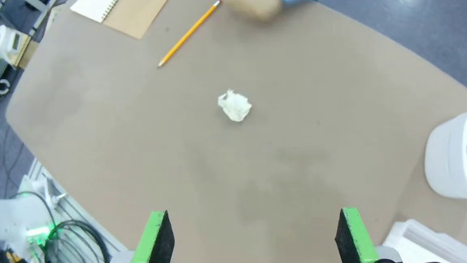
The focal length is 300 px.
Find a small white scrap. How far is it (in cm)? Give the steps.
Pixel: (235, 105)
Edges: (225, 93), (245, 116)
Span in pixels = √((245 - 225)² + (116 - 93)²) = 30 px
True span ≈ 5.3 cm
Depth = focal length · true span / span in pixels = 300 · 5.3 / 30 = 53.0 cm
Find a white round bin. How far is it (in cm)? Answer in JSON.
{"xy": [460, 164], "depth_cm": 33.5}
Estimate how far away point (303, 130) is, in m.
0.50
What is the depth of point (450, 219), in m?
0.44
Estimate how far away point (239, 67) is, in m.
0.53
